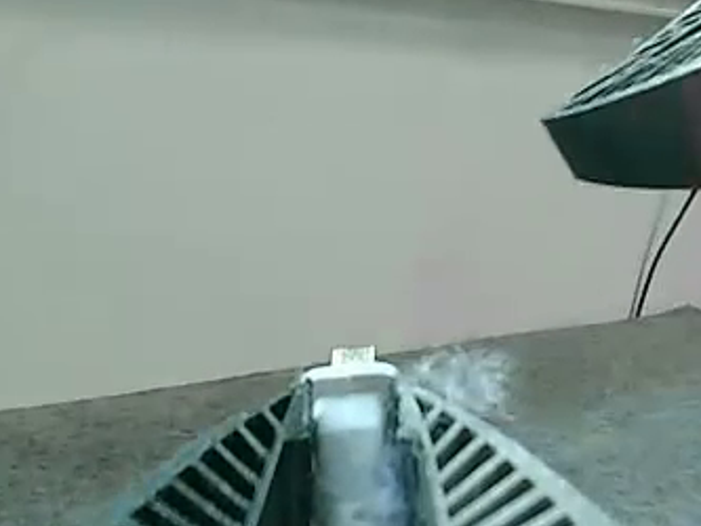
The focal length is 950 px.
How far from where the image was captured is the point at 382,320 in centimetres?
56.2

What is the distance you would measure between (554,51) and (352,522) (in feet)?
1.602

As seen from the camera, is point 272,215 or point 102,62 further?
point 272,215

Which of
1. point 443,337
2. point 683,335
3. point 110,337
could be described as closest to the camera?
point 110,337

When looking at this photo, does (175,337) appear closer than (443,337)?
Yes

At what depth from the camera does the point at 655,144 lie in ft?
0.369

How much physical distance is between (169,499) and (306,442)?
2.3cm

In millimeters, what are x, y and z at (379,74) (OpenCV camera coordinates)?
(16, -100, 505)

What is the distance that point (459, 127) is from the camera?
1.795ft

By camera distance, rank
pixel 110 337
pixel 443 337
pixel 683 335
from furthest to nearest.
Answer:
pixel 683 335, pixel 443 337, pixel 110 337

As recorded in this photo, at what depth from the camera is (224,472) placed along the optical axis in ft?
0.365

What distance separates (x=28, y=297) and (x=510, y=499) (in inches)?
15.01

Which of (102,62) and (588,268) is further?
(588,268)

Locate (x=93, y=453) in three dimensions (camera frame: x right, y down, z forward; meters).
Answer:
(-0.119, 0.088, 0.445)

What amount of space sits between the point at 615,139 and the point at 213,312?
1.303 ft

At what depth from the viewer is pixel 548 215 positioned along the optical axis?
0.611 metres

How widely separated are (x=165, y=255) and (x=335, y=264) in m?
0.102

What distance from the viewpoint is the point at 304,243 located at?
515 millimetres

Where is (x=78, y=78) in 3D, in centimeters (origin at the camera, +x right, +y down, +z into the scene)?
(-11.9, -8.1, 42.2)

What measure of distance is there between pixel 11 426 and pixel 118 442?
53 millimetres

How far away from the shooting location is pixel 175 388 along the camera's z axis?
509 millimetres

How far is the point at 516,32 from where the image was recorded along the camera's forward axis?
0.544m

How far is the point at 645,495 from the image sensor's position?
1.515ft
